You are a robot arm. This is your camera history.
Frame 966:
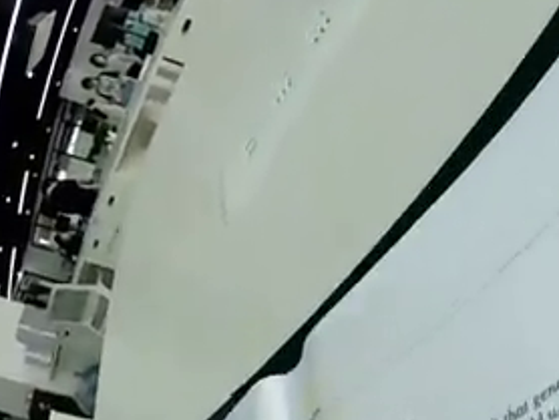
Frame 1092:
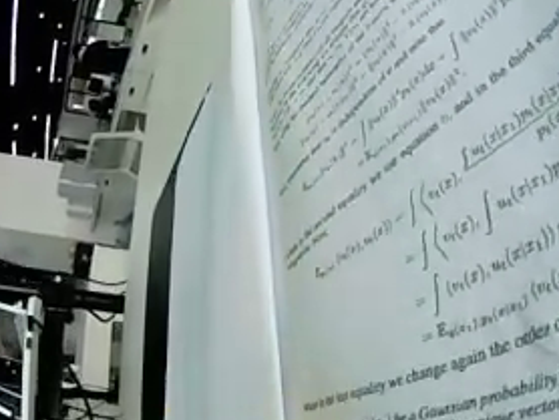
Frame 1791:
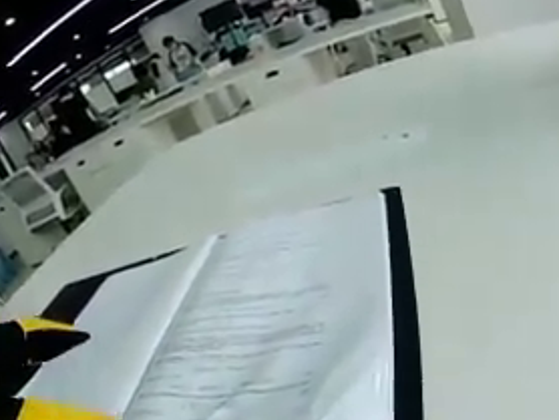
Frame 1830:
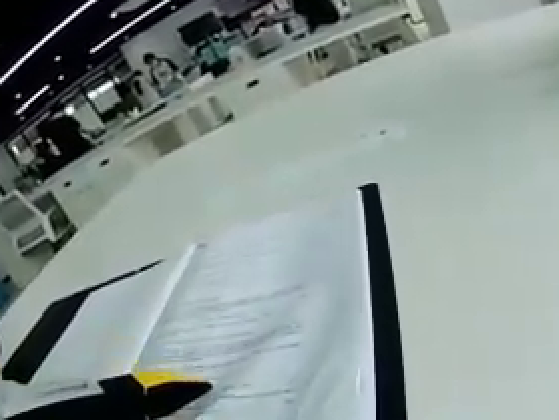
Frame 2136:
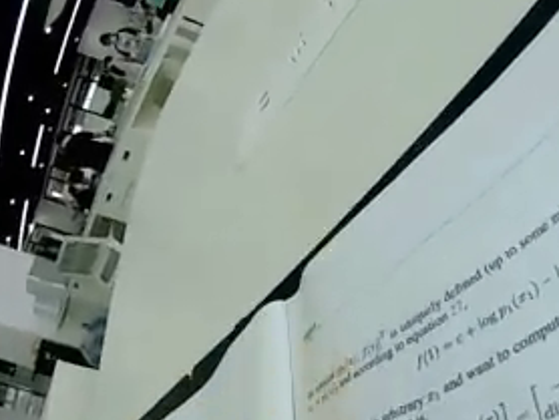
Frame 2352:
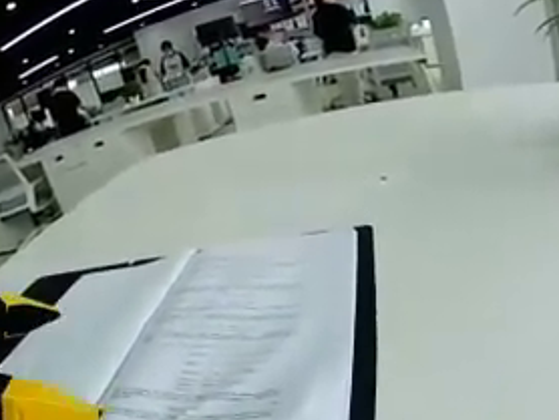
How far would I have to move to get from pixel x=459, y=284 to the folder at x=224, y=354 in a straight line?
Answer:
Estimated: 19.5 cm.
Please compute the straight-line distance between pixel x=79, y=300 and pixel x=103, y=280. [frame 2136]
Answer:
Just about 43.5 cm.
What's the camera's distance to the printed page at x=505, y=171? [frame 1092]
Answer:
6.3 cm from the camera.
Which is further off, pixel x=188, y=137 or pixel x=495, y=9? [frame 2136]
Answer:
pixel x=188, y=137
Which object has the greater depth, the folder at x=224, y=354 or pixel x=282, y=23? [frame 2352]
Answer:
Pixel x=282, y=23 is more distant.
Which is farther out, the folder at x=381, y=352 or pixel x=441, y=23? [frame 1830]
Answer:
The more distant is pixel x=441, y=23.
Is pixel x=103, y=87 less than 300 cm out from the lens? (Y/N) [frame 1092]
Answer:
N
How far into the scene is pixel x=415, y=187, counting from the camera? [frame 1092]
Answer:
8.3 cm from the camera.
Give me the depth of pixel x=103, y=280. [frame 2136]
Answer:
It's 308.7 cm away.
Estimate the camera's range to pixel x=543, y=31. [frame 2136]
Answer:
8.2 cm or so.
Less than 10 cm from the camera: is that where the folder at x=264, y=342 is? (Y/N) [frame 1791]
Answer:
N
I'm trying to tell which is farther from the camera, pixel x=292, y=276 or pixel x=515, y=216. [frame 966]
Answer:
Pixel x=292, y=276 is farther.
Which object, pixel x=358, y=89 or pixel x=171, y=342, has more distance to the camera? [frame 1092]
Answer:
Pixel x=171, y=342 is farther.
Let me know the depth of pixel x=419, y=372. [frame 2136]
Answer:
Its depth is about 8.2 cm.
